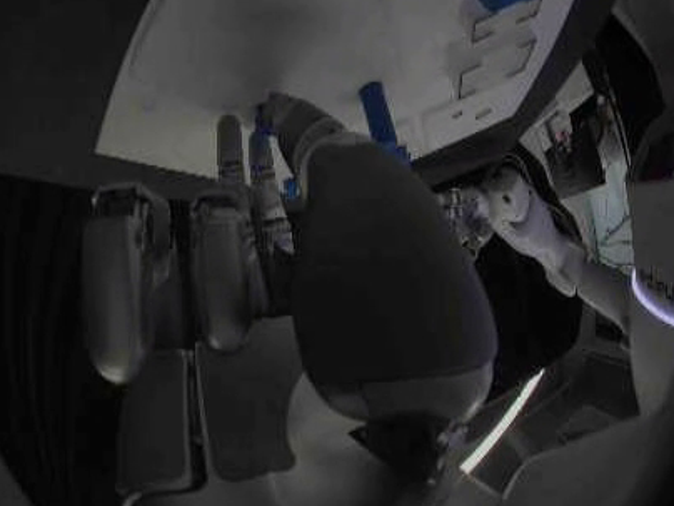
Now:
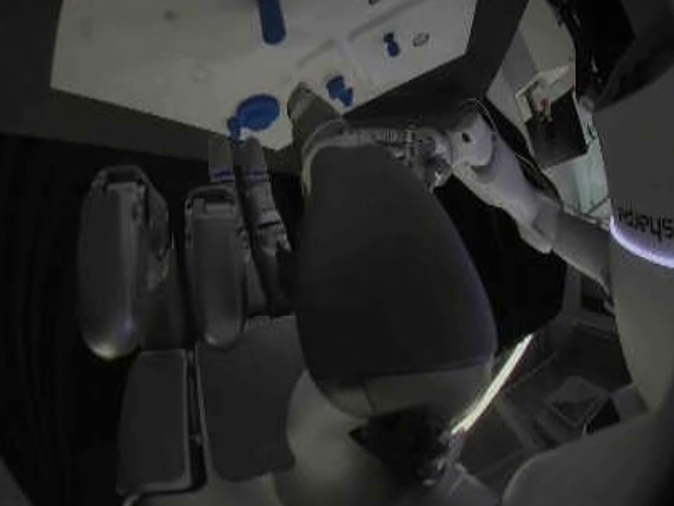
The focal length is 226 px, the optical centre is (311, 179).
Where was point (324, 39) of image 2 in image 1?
[400, 119]
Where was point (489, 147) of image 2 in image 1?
[526, 203]
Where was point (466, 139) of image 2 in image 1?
[507, 200]
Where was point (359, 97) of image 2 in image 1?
[414, 157]
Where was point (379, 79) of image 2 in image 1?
[436, 143]
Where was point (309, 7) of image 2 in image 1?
[398, 96]
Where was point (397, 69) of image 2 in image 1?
[454, 134]
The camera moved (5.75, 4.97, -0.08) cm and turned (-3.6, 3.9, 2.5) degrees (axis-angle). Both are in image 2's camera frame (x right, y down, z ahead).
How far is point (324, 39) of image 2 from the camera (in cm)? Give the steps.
Same point in image 1: (400, 119)
Lens distortion: too large to triangulate
Estimated depth ~ 21.3 cm
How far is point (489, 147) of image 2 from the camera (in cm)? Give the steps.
Same point in image 1: (526, 203)
Lens distortion: too large to triangulate
Estimated depth ~ 36.5 cm
